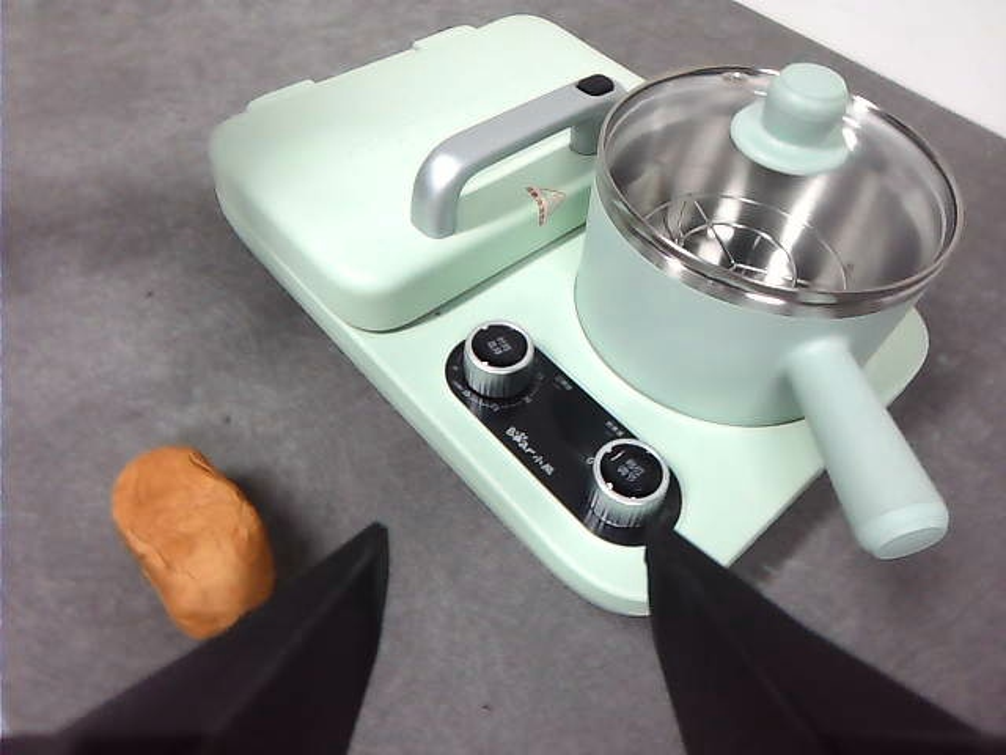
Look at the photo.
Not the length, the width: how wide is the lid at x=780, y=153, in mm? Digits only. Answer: 97
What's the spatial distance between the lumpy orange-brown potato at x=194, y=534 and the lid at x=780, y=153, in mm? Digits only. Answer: 288
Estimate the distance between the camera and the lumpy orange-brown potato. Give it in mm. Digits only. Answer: 298
